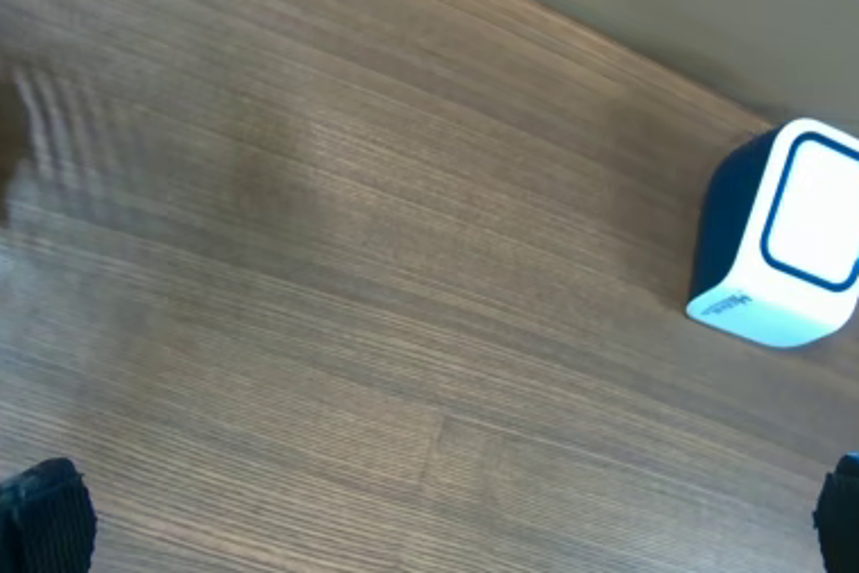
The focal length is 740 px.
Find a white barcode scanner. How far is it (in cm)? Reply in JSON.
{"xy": [798, 200], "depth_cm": 42.7}
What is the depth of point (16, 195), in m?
0.361
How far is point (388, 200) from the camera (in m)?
0.426
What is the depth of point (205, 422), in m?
0.361
